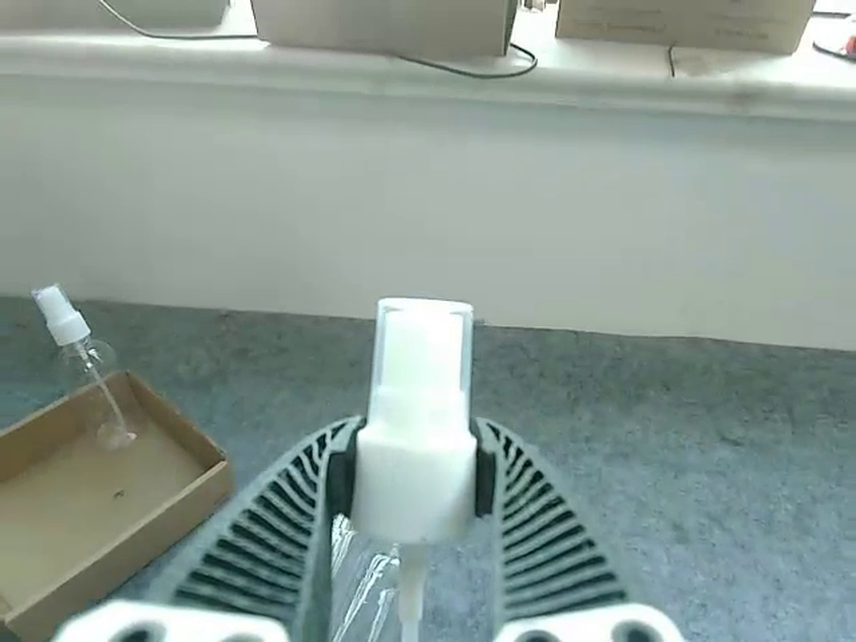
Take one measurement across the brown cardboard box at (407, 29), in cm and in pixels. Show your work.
Actual span: about 17.2 cm
Opposite edges: (258, 29), (510, 29)
Span in pixels = 510 - 258 = 252 px
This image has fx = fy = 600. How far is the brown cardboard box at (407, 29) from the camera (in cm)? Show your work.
Depth = focal length * actual span / span in pixels = 600 * 17.2 / 252 = 41.0 cm
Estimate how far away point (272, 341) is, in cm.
58.2
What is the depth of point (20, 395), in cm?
53.0
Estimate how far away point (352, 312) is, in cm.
61.2
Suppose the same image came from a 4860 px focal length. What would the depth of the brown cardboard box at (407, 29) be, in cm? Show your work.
Depth = focal length * actual span / span in pixels = 4860 * 17.2 / 252 = 331.7 cm
